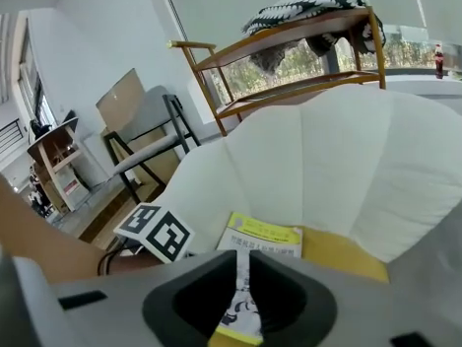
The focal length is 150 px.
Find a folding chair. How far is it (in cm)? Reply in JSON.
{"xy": [153, 112], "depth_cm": 87.0}
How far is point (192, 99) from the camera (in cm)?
87.4
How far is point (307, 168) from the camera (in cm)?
36.5
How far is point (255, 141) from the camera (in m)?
0.415
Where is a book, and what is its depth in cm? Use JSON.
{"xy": [258, 236], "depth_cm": 34.7}
